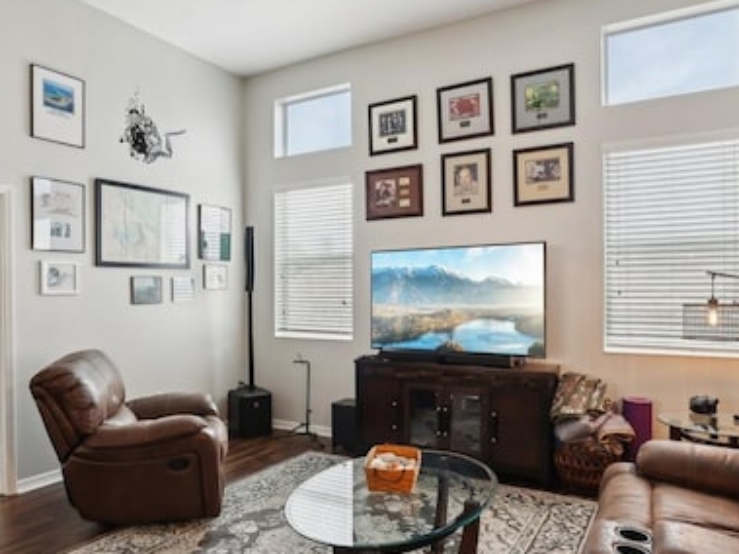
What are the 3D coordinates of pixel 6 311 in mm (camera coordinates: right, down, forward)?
(-2413, 227, 3720)

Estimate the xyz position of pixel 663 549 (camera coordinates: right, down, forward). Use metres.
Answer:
(0.85, 0.79, 1.72)

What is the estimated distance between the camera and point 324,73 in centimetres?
541

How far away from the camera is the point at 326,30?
487cm

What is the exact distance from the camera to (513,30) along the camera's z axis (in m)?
4.58

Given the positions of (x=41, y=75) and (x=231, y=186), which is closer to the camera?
(x=41, y=75)

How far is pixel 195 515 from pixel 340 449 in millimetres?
1791

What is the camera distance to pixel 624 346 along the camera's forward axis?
4190 millimetres

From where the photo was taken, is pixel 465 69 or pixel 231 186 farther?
pixel 231 186

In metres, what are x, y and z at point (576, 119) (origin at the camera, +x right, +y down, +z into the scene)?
(1.49, -1.14, 4.35)

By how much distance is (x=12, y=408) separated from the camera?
3728mm

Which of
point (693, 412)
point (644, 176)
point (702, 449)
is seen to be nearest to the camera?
point (702, 449)

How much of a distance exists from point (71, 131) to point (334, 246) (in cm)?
234

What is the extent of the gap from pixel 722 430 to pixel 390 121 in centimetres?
333

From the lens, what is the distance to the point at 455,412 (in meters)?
4.19

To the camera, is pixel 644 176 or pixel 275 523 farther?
pixel 644 176

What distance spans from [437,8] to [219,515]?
3.91 meters

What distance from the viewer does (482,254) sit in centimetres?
447

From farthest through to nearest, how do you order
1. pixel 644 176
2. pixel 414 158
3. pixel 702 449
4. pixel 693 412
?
1. pixel 414 158
2. pixel 644 176
3. pixel 693 412
4. pixel 702 449

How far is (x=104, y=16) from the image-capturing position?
442cm

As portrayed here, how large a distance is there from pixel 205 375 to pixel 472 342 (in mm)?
2472

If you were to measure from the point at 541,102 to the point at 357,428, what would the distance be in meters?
2.84

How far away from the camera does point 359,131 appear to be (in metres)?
5.21
